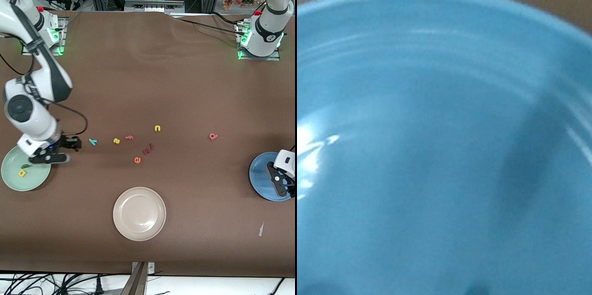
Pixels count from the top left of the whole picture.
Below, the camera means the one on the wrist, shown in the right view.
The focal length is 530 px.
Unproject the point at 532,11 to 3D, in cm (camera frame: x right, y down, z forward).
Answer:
(2.3, -3.6, 15.0)

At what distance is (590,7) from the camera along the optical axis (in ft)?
0.581

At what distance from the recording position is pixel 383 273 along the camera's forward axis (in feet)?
0.576

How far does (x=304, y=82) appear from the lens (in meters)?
0.156

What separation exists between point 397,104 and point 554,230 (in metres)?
0.067

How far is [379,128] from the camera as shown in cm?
16.7

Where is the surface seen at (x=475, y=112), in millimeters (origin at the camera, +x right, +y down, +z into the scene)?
(9, -11, 170)

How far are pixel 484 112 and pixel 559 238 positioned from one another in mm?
50

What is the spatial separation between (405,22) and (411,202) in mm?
58

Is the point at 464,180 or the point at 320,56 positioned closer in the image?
the point at 320,56

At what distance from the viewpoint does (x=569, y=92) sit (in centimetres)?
16.7

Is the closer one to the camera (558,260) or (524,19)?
(524,19)

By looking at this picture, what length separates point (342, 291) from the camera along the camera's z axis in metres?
0.174

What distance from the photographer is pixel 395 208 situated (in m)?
0.173

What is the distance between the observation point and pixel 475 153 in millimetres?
174

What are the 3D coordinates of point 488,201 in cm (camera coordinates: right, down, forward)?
(1.4, 1.8, 17.7)

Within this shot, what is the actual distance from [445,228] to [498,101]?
44 millimetres

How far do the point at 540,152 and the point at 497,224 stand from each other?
2.7cm

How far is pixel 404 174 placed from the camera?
171 millimetres

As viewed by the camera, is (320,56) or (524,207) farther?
(524,207)
